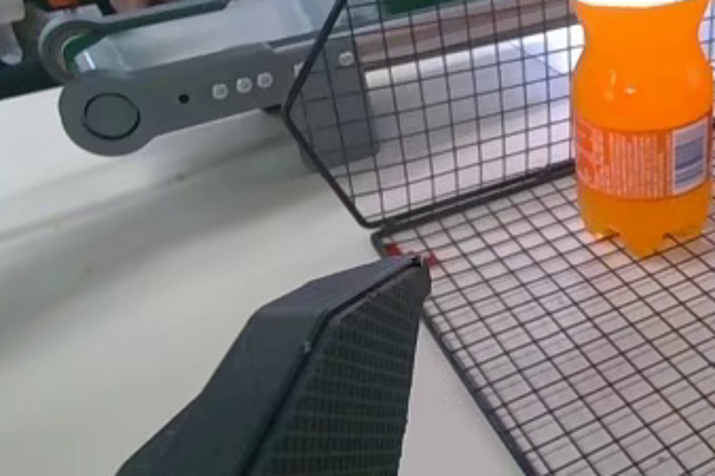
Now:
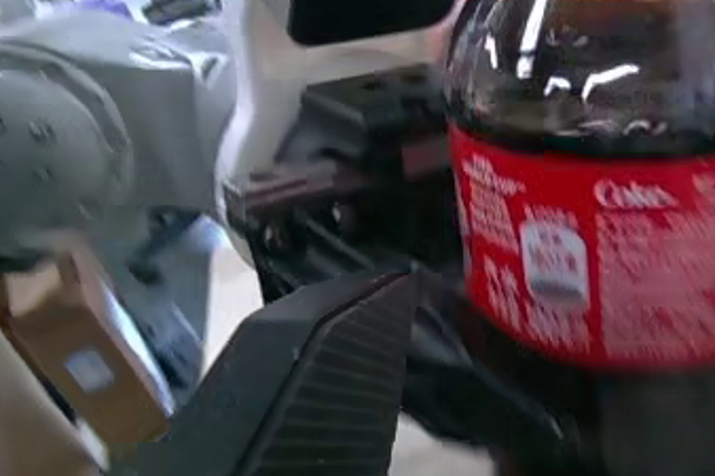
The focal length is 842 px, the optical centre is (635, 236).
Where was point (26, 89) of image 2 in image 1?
out of view
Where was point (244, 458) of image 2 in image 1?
on the gripper
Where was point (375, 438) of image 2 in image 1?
on the gripper
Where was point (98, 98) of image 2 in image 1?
out of view
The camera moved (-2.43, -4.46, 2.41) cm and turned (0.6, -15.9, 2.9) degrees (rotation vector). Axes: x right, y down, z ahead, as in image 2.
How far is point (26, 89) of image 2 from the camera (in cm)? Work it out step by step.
Match in image 1: out of view, so can't triangulate
Estimated depth ≈ 22.8 cm
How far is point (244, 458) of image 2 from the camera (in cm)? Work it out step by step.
Match in image 1: it moves with the camera, so can't triangulate
Estimated depth ≈ 6.1 cm
